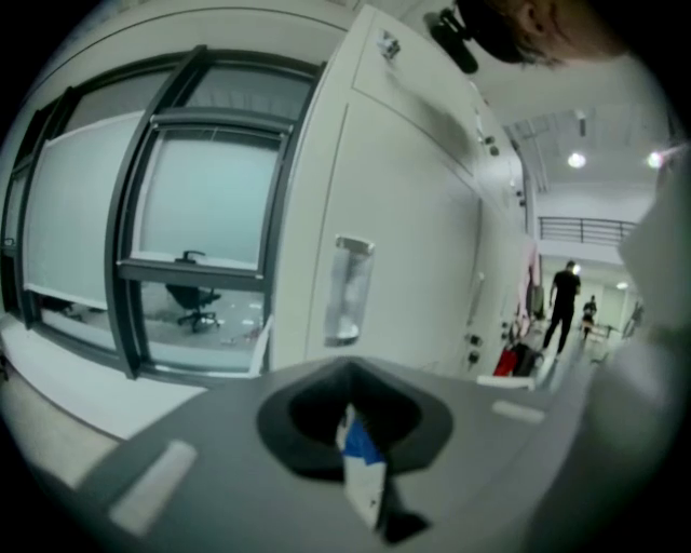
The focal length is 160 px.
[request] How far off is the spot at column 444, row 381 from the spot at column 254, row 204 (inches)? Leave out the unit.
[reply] 36.4
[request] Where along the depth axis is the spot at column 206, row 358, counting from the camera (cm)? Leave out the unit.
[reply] 71.5
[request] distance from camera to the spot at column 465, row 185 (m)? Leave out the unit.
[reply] 0.226
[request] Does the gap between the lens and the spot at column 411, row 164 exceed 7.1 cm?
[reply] yes
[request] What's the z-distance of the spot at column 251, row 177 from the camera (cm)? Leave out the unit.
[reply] 68.2
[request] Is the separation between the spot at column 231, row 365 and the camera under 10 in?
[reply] no
